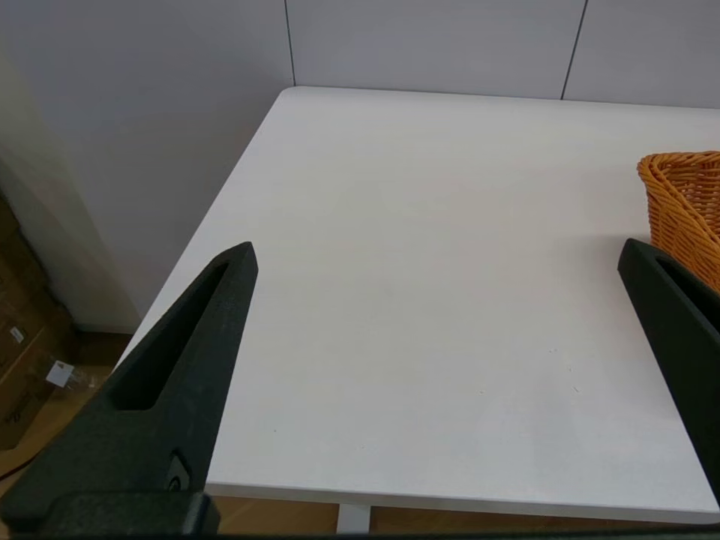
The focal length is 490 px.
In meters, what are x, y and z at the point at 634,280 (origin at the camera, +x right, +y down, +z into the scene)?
(0.066, 0.003, 0.110)

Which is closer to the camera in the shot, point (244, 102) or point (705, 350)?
point (705, 350)

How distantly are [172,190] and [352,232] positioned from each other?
544 millimetres

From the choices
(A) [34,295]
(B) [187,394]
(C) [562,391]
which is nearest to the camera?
(B) [187,394]

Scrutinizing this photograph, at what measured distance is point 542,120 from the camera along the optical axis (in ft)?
2.08

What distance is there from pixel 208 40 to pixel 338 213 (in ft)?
1.27

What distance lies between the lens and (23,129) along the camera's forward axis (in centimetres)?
87.8

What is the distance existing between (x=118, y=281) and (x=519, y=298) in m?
0.98

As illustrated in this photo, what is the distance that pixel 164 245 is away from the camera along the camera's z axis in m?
0.98

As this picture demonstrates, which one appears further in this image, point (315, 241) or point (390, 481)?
point (315, 241)

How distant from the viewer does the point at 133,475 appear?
0.208 feet

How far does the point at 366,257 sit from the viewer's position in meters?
0.43

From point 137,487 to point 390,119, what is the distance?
0.62 m

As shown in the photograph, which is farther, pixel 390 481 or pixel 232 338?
pixel 390 481

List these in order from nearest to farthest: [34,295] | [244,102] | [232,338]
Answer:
1. [232,338]
2. [244,102]
3. [34,295]

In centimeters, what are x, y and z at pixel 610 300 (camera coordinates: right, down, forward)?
(20.9, 2.5, 38.4)

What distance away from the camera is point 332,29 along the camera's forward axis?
662mm

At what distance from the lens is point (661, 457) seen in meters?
0.28

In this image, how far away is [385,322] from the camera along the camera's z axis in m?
0.37

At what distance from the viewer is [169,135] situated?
0.81 meters

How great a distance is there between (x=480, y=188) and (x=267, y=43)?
385 millimetres

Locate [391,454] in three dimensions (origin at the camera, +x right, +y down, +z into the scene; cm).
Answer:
(2.0, 11.3, 29.3)

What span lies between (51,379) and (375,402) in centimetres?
106.2
